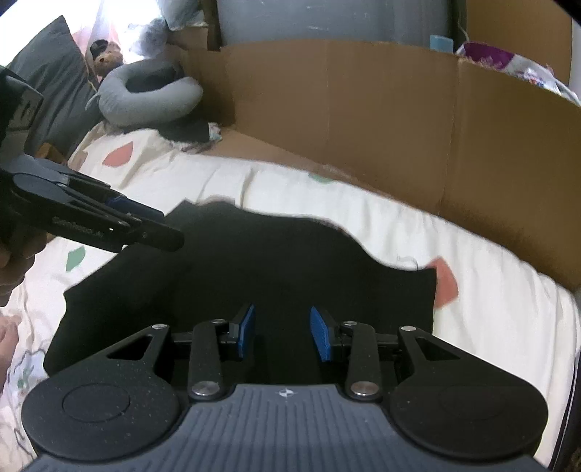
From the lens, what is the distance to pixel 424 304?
0.201 m

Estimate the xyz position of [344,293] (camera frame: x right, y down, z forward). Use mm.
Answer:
(45, 38, 204)

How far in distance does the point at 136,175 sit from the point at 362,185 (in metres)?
0.398

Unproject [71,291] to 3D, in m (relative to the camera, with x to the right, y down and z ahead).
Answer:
(-0.245, 0.052, 0.232)

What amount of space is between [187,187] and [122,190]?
14.6 centimetres

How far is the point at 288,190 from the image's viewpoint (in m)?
0.356

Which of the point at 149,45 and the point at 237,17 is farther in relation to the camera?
the point at 149,45

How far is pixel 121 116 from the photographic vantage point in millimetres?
468

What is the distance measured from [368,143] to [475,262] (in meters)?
0.215

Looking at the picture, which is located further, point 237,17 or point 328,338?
point 237,17

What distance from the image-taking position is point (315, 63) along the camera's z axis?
0.335 metres

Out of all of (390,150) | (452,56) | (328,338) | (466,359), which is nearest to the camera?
(466,359)

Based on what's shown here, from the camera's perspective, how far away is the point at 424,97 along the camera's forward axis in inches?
9.35

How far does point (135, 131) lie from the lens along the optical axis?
1.547 ft

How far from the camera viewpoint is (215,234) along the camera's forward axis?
0.832 ft

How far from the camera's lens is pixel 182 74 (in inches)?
22.46

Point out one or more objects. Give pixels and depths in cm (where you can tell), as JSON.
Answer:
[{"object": "soft toy", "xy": [105, 55], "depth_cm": 47.8}, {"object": "tall cardboard wall", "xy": [363, 109], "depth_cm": 32.0}, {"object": "white bed sheet", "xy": [490, 309], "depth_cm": 19.1}, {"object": "grey neck pillow", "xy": [145, 94], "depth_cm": 46.8}, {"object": "dark pillow", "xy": [55, 73]}, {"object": "black garment", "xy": [254, 261], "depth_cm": 22.8}]

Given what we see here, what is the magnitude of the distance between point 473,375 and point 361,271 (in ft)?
0.555
